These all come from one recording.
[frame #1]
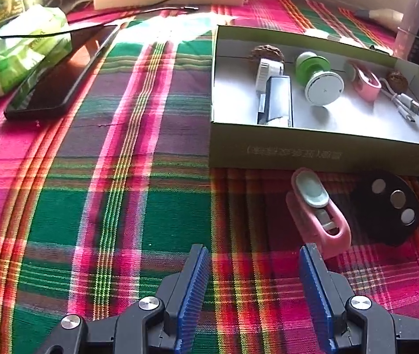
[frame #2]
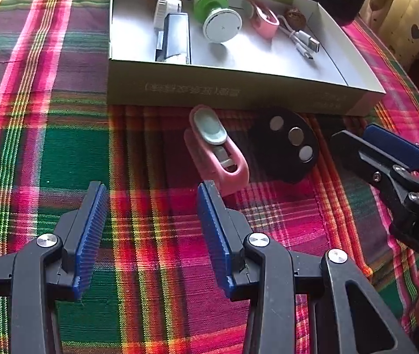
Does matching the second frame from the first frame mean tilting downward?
yes
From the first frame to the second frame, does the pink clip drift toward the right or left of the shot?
left
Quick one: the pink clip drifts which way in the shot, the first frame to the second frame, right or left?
left
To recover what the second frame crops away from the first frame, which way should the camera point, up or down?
up
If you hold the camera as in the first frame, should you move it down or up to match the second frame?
down
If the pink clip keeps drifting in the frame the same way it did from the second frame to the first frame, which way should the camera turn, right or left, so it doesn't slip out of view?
right
